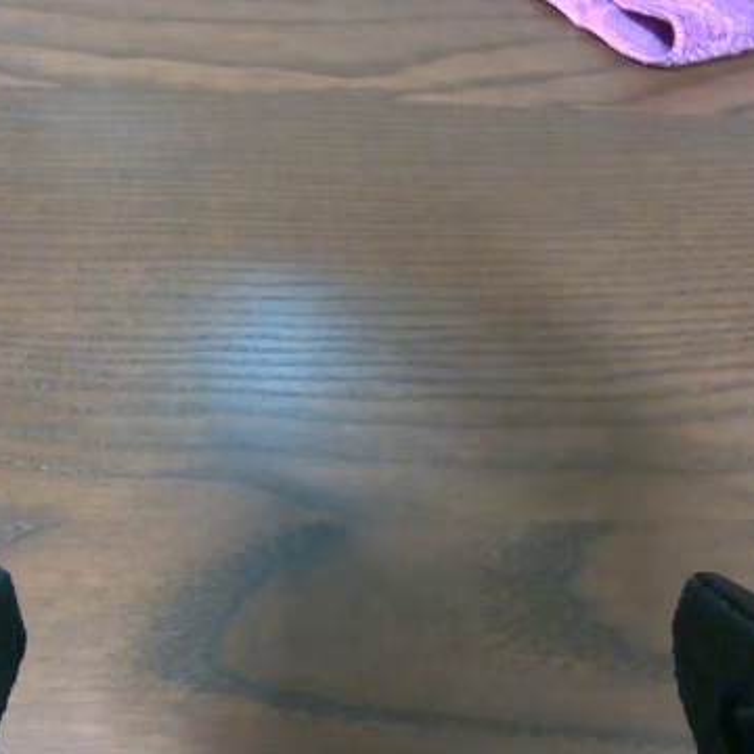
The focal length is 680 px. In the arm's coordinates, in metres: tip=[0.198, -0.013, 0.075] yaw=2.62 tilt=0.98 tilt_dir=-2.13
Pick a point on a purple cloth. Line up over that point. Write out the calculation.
Purple cloth: pixel (669, 32)
Going straight down, the gripper lands at: (319, 695)
Gap right in the picture ≈ 0.153 m
Gap up in the picture ≈ 0.278 m
Picture right, in the arm's axes = (cos(yaw), sin(yaw)) = (cos(2.62), sin(2.62)) = (-0.867, 0.498)
Picture up, in the arm's axes = (-sin(yaw), cos(yaw)) = (-0.498, -0.867)
Move = gap right × picture right + gap up × picture up = 0.153 × (-0.867, 0.498) + 0.278 × (-0.498, -0.867) = (-0.271, -0.165) m
Goal = tip + move = (0.198, -0.013) + (-0.271, -0.165) = (-0.073, -0.178) m
Distance to move = √((-0.271)² + (-0.165)²) = 0.317 m
Lined up to begin with (within 0.02 m)? 0.317 ≥ 0.02, so no
